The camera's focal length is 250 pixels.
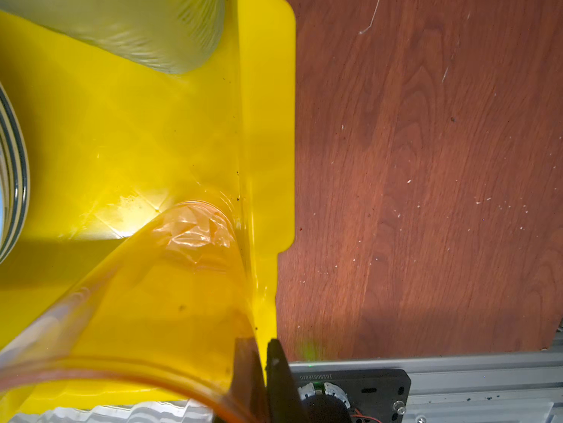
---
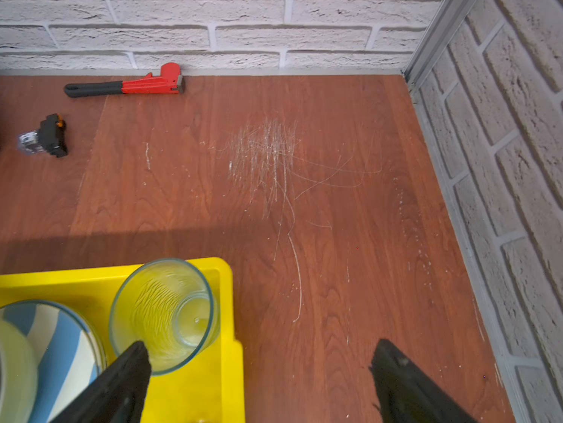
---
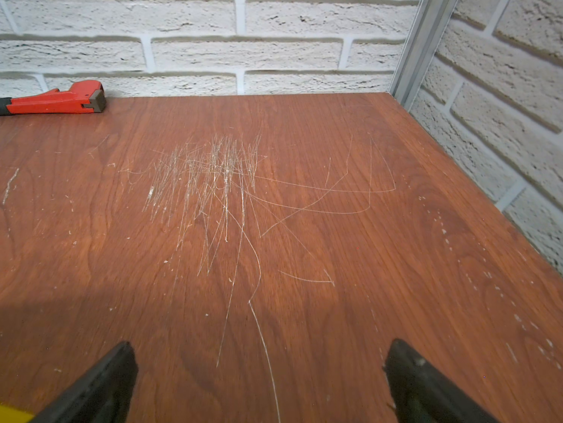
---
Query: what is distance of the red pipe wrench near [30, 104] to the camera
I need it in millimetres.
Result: 306 mm.
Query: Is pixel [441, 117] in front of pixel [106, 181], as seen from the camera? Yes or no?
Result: No.
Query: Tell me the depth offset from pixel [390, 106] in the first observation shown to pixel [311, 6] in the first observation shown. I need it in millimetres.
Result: -29 mm.
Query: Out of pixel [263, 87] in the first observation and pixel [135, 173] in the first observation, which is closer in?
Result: Pixel [263, 87] in the first observation.
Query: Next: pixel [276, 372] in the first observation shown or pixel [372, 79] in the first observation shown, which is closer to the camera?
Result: Pixel [276, 372] in the first observation shown.
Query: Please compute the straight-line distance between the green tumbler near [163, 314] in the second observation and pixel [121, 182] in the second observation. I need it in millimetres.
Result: 232 mm.
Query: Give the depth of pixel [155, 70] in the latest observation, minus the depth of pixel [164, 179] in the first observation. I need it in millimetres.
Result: 204 mm.
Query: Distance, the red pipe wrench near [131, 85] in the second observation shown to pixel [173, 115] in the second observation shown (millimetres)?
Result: 102 mm.
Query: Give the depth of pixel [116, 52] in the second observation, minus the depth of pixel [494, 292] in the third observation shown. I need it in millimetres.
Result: 271 mm.
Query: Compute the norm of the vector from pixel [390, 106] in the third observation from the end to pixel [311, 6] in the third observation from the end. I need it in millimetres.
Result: 87 mm.
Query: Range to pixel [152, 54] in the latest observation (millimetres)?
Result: 374 mm.
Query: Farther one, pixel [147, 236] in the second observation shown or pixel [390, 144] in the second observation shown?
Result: Pixel [390, 144] in the second observation shown.
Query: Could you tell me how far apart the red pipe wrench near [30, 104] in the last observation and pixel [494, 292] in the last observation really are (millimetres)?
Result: 541 mm.
